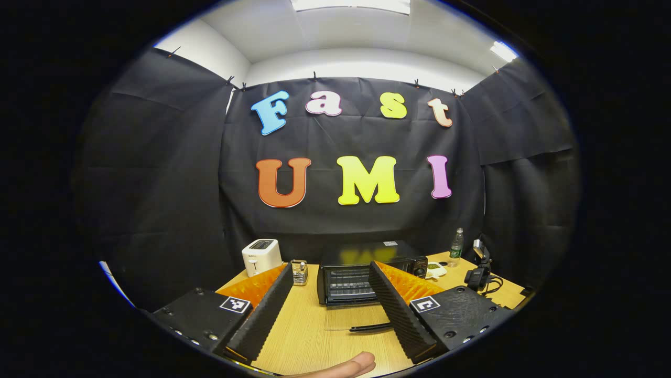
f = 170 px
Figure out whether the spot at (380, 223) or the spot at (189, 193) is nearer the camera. the spot at (189, 193)
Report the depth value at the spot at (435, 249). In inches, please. 31.6 inches
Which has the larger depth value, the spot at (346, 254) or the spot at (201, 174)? the spot at (201, 174)
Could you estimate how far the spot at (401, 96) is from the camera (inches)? 34.4 inches
